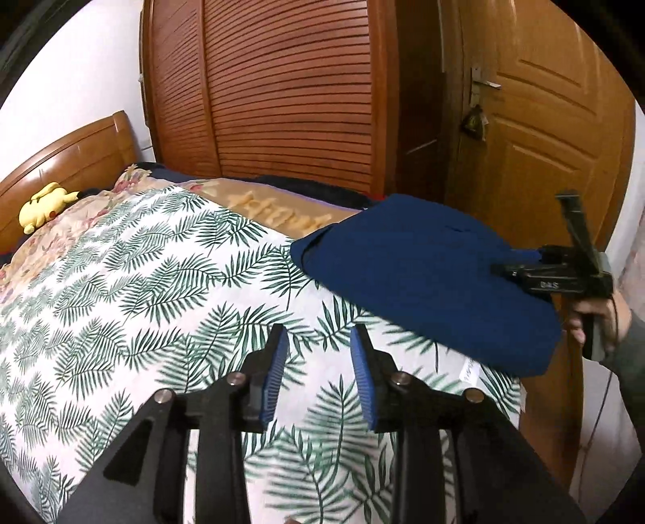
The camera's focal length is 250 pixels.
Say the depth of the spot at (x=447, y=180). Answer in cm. 88.1 centimetres
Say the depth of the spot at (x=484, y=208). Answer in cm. 84.7 centimetres
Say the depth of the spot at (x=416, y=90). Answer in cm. 47.2 centimetres
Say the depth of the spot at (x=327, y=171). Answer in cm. 63.4 centimetres
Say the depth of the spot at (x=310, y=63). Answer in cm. 46.4 centimetres
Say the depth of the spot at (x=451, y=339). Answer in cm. 22.2 centimetres
